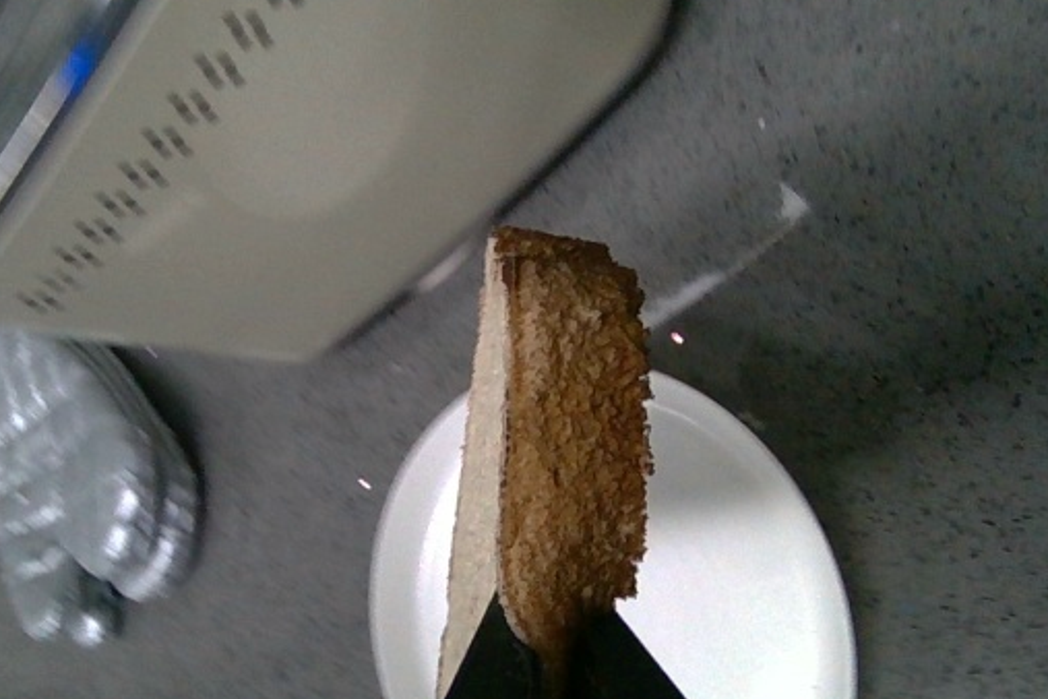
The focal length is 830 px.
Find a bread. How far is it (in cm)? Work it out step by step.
Location: (557, 456)
Edges: (536, 652), (583, 242)
Apparent size = √((583 − 536)² + (652 − 242)²) = 413 px
Physical size ≈ 4.6 cm
Depth = focal length × physical size ÷ apparent size = 830 × 4.6 ÷ 413 = 9.2 cm
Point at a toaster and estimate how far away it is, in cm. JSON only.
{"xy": [197, 125], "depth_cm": 22.1}
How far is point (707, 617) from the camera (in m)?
0.262
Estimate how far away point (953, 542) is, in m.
0.223
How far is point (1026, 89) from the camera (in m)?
0.218
